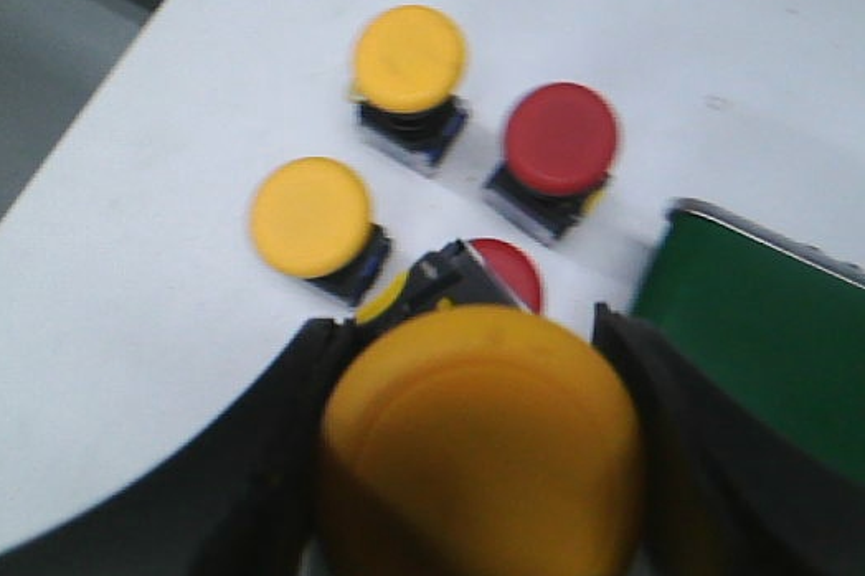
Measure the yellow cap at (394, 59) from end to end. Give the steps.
Physical span ≈ 3.6 cm
Opposite edges: (355, 59), (464, 59)
Span in the image = 464 − 355 = 109 px
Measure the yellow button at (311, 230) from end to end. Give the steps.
Physical span ≈ 3.8 cm
Opposite edges: (311, 157), (311, 278)
Span in the image = 278 − 157 = 121 px
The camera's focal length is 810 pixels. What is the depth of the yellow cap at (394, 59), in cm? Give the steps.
Depth = focal length × physical span / span in the image = 810 × 3.6 / 109 = 26.8 cm
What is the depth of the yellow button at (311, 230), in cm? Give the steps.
Depth = focal length × physical span / span in the image = 810 × 3.8 / 121 = 25.4 cm
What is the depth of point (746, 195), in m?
0.331
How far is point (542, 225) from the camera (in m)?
0.300
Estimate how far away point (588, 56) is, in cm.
34.9
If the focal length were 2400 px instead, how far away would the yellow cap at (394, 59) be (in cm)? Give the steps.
Depth = focal length × physical span / span in the image = 2400 × 3.6 / 109 = 79.3 cm
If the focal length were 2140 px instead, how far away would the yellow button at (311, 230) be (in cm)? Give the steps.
Depth = focal length × physical span / span in the image = 2140 × 3.8 / 121 = 67.2 cm
